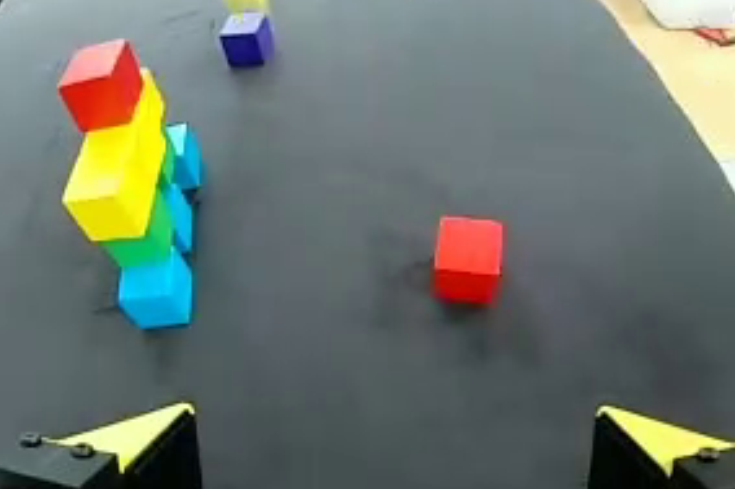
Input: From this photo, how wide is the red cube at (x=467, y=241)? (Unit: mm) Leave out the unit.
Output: 30
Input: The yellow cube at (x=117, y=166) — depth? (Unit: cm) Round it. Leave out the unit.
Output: 22
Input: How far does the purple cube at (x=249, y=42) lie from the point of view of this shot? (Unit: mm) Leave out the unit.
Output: 386
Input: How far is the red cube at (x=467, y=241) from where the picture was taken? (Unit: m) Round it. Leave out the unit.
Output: 0.26
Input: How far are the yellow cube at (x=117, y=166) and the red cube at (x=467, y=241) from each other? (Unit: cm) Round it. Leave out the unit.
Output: 17
